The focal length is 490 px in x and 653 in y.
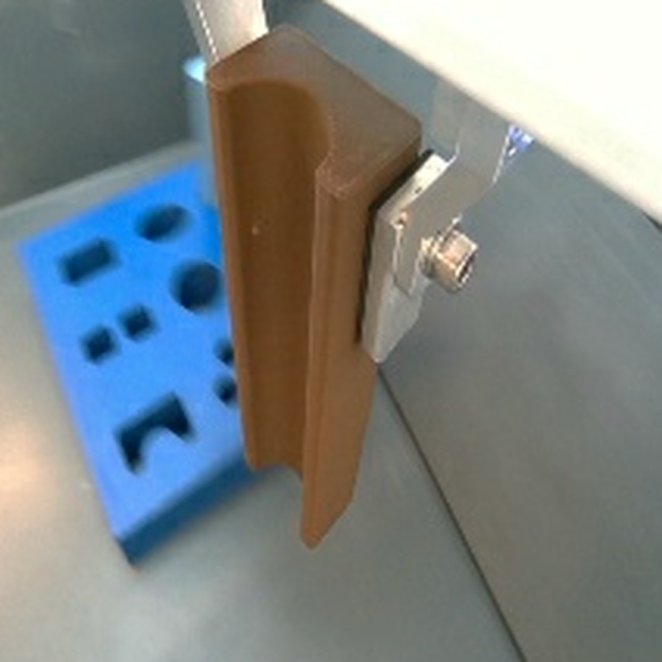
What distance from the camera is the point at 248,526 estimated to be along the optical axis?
0.378 meters

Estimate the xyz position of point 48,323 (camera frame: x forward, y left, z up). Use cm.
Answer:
(37.6, 22.8, 0.5)

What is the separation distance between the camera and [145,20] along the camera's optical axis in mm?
481

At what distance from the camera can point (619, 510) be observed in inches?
13.17

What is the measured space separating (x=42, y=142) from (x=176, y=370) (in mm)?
263

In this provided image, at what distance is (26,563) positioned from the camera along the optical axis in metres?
0.341

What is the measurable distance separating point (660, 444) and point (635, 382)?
3.3cm

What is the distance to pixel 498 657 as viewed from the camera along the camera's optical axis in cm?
36.2

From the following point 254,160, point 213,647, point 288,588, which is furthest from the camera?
point 288,588

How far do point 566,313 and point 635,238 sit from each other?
56 mm

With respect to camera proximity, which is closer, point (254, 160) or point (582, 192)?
point (254, 160)

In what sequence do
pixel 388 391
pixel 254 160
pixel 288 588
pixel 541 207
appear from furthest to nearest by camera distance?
pixel 388 391, pixel 541 207, pixel 288 588, pixel 254 160

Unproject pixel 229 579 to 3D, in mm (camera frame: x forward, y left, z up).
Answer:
(358, 77, -141)

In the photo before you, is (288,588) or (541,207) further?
(541,207)

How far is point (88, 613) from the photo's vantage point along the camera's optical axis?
1.093 feet

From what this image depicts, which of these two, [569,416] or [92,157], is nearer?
[569,416]

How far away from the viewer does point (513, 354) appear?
385 millimetres

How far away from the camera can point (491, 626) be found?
37.1 centimetres

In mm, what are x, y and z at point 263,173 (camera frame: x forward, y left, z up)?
(133, 18, 32)

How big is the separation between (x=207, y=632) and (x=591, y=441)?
290 mm

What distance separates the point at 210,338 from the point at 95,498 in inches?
5.20

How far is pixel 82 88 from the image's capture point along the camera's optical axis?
478 mm

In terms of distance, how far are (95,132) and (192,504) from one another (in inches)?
12.94
